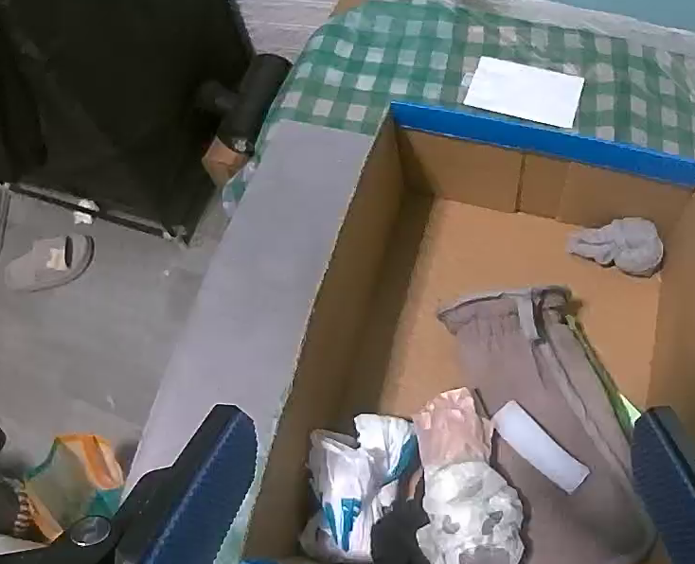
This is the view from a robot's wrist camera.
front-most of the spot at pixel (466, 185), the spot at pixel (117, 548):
The spot at pixel (117, 548)
